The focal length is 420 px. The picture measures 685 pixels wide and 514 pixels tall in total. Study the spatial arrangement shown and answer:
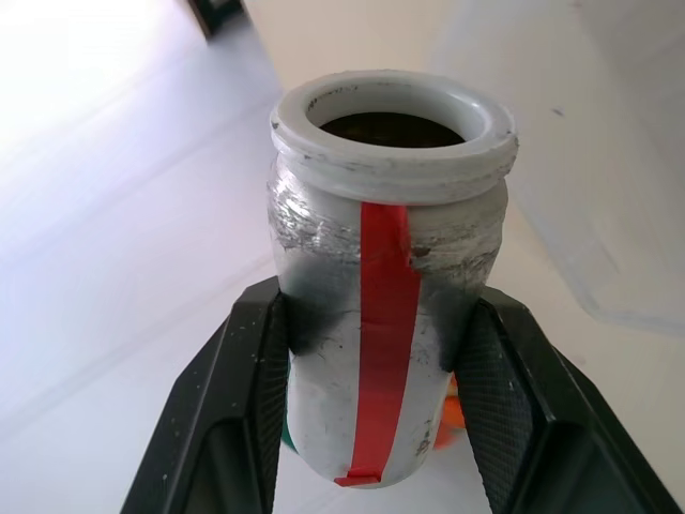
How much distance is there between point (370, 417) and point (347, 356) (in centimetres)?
2.0

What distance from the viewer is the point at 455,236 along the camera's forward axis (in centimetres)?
6.6

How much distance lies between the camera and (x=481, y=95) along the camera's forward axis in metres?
0.08

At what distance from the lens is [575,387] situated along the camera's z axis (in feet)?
0.20

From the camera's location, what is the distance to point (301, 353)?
0.09 metres

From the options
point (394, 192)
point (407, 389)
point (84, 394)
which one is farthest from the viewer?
point (84, 394)

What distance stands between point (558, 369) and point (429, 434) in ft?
0.17

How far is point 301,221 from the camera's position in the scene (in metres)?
0.07

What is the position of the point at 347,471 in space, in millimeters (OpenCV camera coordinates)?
(1, 54, 106)

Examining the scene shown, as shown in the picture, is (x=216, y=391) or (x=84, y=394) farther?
(x=84, y=394)

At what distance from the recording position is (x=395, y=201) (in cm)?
6.1

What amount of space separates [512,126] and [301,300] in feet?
0.15

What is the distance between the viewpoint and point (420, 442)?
0.10 m

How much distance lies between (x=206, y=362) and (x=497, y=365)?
4.8cm

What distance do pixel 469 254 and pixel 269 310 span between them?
36mm

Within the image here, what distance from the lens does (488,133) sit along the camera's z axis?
0.219 feet

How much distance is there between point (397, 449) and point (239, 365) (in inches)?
2.17

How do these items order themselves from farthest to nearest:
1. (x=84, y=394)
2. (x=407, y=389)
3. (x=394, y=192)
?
1. (x=84, y=394)
2. (x=407, y=389)
3. (x=394, y=192)

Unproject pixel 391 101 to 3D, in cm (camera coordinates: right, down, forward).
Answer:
(0.9, -3.0, 8.0)

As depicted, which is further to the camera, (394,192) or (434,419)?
(434,419)

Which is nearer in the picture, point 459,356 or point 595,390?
point 595,390

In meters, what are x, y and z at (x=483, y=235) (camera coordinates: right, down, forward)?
(0.023, -0.003, 0.068)

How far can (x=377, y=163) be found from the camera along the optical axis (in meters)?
0.06
